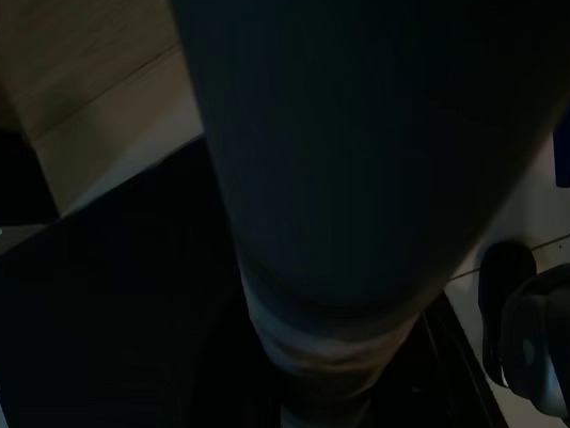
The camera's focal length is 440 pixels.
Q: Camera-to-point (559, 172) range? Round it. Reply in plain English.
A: Roughly 0.55 metres.
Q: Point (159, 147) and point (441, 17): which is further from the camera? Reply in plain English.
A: Point (159, 147) sits farther back.
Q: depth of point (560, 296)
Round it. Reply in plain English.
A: About 0.28 metres from the camera.
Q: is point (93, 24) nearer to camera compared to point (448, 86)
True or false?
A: False
